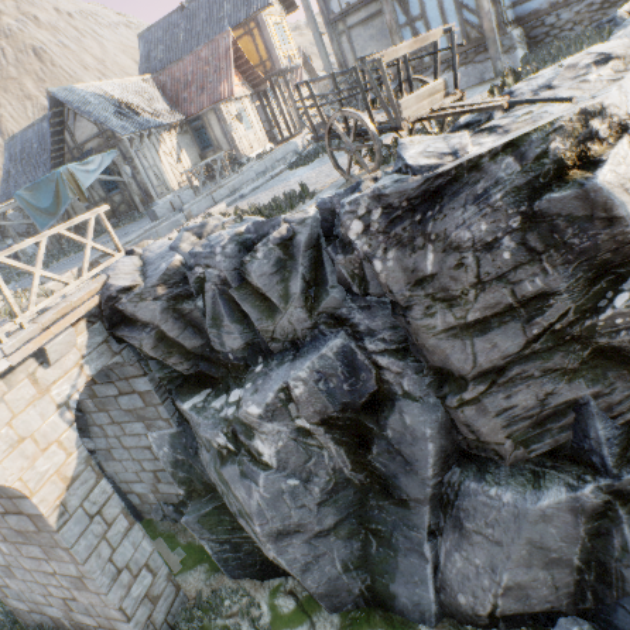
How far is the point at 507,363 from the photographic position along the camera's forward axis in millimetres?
6050

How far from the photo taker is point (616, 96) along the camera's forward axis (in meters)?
5.12

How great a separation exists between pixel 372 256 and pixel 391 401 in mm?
2141

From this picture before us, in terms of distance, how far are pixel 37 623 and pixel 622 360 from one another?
1186cm

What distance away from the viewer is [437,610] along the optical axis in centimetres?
769

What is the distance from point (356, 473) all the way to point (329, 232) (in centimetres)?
382

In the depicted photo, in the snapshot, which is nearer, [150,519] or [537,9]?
[150,519]

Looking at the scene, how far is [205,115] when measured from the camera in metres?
22.5

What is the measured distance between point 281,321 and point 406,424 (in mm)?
2317

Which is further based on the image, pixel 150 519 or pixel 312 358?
pixel 150 519

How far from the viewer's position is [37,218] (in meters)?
17.6

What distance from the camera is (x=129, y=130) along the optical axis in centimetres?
1853

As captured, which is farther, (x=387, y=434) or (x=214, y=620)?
(x=214, y=620)

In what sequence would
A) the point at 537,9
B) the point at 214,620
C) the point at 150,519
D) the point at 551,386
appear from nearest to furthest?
1. the point at 551,386
2. the point at 214,620
3. the point at 150,519
4. the point at 537,9

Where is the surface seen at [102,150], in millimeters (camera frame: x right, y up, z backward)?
(-9706, 7511, -19300)

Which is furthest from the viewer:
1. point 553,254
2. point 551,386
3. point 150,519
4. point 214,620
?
point 150,519

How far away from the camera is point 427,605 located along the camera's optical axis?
765 cm

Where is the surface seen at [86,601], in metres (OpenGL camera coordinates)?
(-4.06, -5.04, -7.88)

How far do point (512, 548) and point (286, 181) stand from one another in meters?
8.81

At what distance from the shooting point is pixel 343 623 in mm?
8126

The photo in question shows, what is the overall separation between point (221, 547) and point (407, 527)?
13.2 ft

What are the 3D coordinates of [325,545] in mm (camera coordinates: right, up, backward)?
(129, -3828, -7808)

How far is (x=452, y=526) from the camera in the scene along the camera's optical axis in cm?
709
